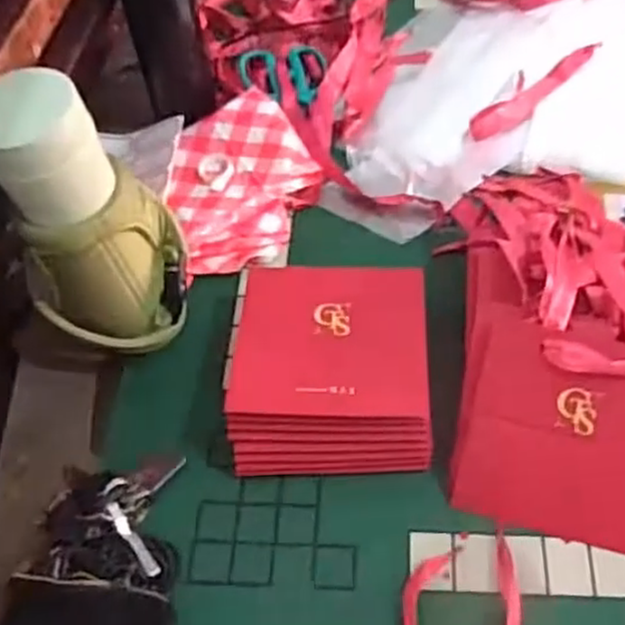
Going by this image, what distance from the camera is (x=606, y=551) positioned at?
46.5 centimetres

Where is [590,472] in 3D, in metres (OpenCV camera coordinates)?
(0.190, 0.109, 0.472)

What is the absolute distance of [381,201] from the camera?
26.11 inches

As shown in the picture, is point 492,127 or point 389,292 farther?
point 492,127

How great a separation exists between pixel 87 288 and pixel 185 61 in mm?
275

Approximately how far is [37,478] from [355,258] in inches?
12.27

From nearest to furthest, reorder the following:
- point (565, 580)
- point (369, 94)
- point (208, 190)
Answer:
point (565, 580) → point (208, 190) → point (369, 94)

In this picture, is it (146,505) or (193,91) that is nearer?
(146,505)

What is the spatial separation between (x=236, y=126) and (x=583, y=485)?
1.459 feet

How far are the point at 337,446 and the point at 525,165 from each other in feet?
1.106

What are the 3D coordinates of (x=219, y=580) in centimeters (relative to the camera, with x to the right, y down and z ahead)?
(-6.3, 18.1, 47.9)

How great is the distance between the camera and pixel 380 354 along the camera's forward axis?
1.714 feet

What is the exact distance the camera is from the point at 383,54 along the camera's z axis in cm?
78.7

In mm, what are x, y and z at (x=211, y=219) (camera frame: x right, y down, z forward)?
(-87, -81, 641)

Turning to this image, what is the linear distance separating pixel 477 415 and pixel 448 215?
225mm

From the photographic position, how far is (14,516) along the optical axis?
20.82 inches

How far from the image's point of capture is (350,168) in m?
0.684

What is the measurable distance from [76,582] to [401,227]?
388 millimetres

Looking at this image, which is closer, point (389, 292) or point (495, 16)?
point (389, 292)

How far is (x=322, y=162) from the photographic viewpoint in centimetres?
68.8

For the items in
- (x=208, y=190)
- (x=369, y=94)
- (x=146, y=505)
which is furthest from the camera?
(x=369, y=94)

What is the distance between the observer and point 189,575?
48.1 centimetres

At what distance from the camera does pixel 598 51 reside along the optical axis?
759 millimetres
